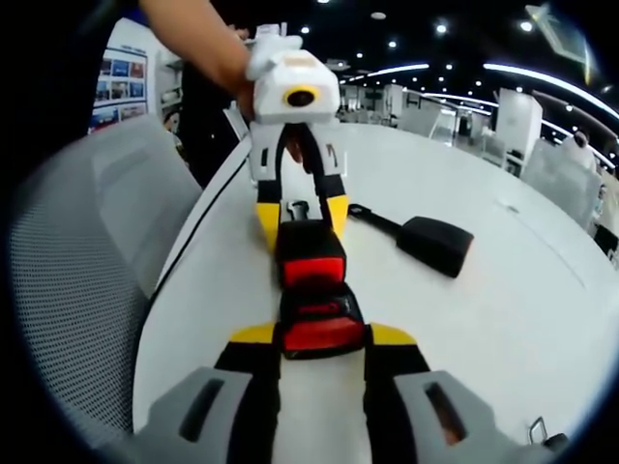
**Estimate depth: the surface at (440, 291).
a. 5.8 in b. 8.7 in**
a.

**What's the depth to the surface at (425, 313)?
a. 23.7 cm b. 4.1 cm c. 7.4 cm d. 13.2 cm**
d.

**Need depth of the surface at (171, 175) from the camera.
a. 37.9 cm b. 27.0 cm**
b.

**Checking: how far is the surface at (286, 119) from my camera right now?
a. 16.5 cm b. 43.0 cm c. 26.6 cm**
a.

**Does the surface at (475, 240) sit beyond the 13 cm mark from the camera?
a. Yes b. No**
a.

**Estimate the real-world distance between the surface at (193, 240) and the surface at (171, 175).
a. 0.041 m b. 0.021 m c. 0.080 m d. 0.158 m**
d.

